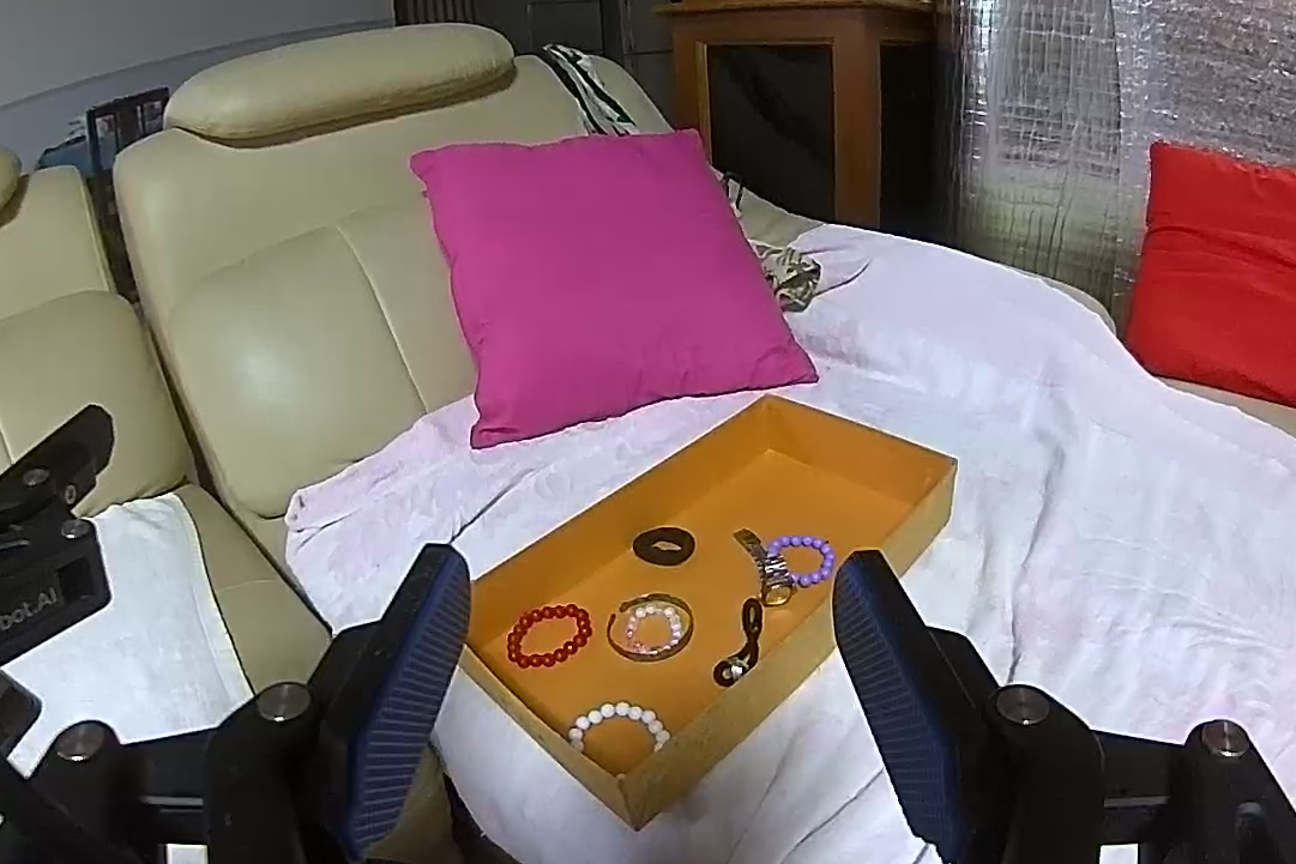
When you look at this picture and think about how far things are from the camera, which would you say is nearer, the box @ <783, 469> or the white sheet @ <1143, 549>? That would be the white sheet.
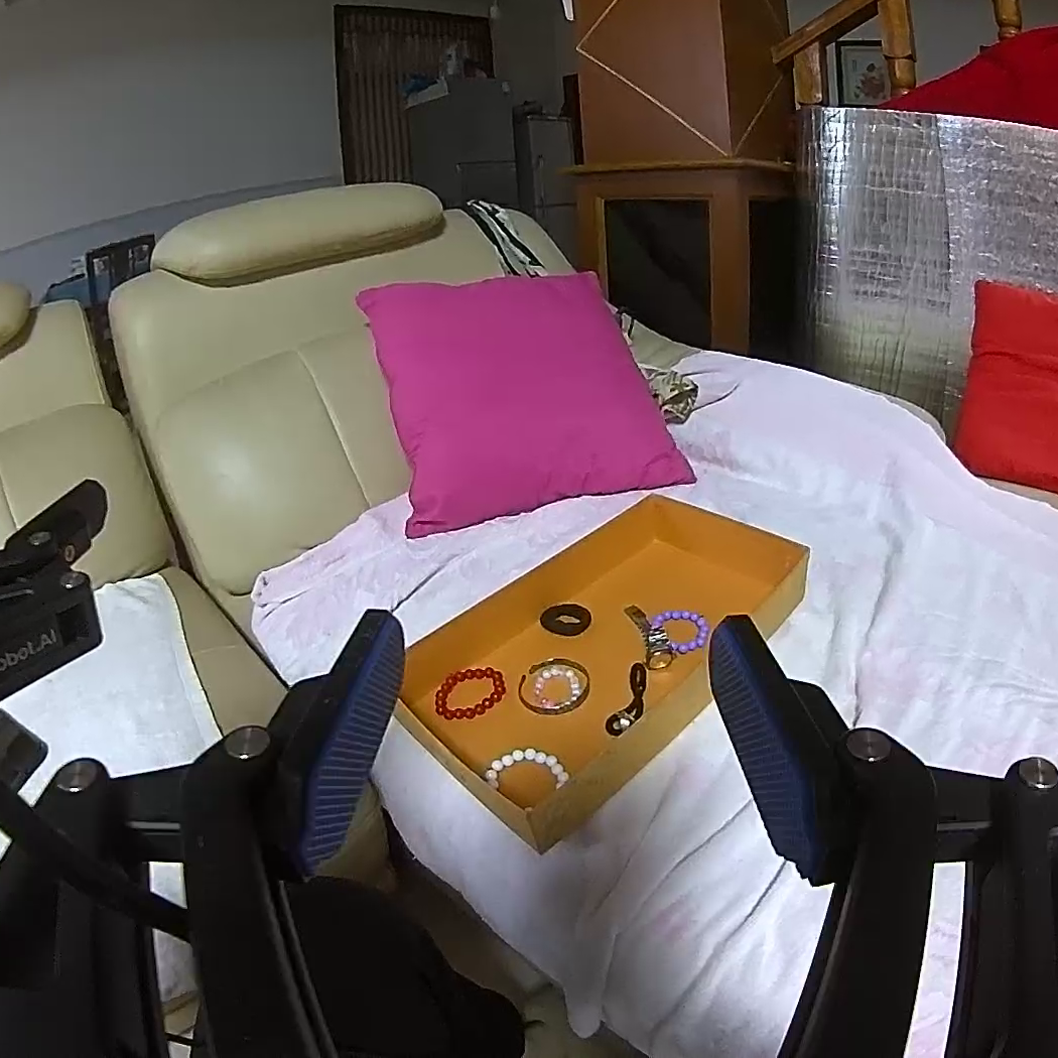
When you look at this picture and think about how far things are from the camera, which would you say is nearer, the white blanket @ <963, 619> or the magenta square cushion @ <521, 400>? That would be the white blanket.
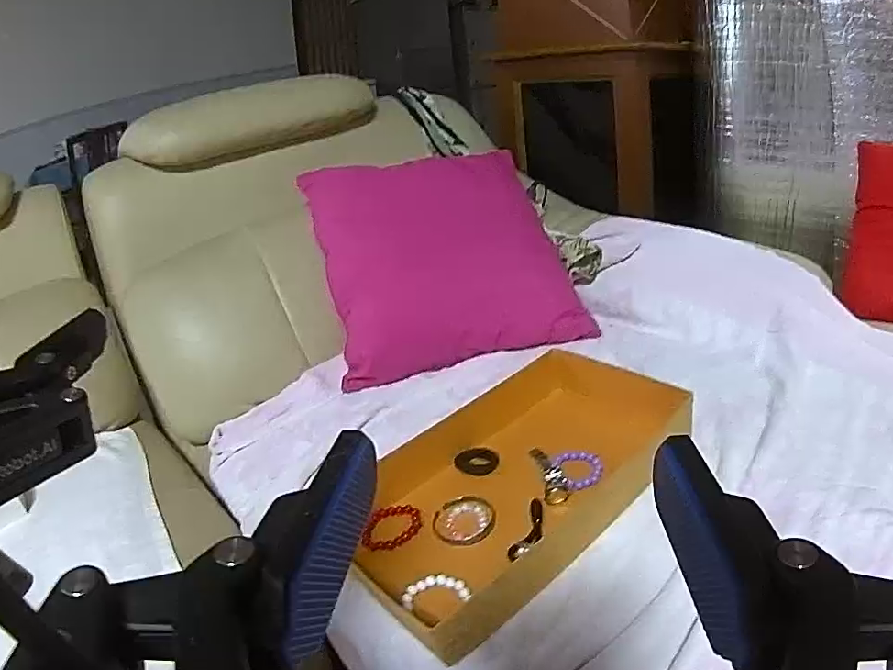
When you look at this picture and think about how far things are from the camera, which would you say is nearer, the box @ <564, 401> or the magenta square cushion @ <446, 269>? That would be the box.
